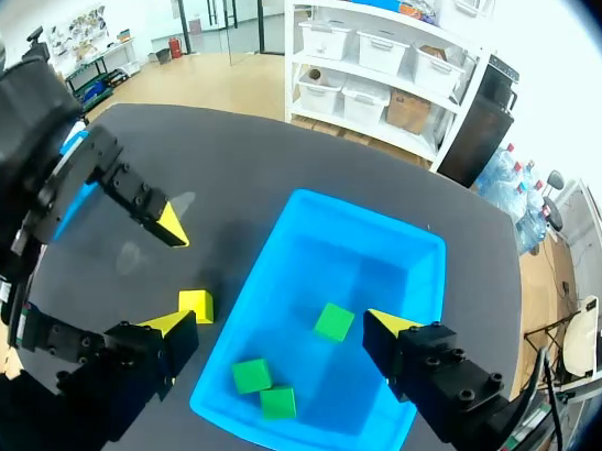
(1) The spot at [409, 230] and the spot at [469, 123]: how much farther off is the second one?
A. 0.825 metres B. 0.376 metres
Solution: A.
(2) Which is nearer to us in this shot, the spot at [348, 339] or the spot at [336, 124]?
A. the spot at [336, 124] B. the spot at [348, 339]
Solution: B.
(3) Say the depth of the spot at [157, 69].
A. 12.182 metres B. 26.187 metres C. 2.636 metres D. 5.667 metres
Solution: C.
